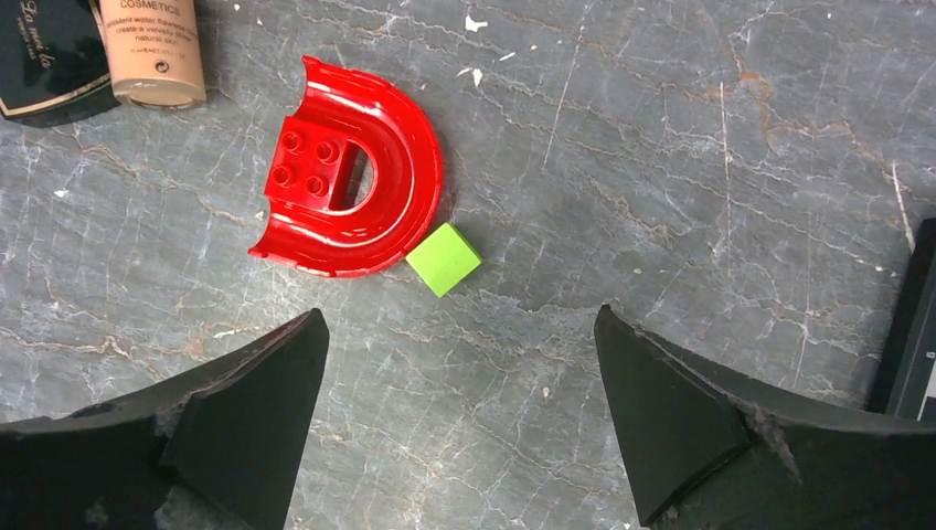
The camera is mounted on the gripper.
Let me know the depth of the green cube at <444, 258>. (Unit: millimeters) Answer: approx. 212 millimeters
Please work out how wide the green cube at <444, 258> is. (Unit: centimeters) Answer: approx. 2.6 centimeters
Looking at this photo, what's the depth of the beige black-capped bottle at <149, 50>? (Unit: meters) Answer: approx. 0.205 meters
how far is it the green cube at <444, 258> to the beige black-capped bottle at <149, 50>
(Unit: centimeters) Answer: approx. 15.7 centimeters
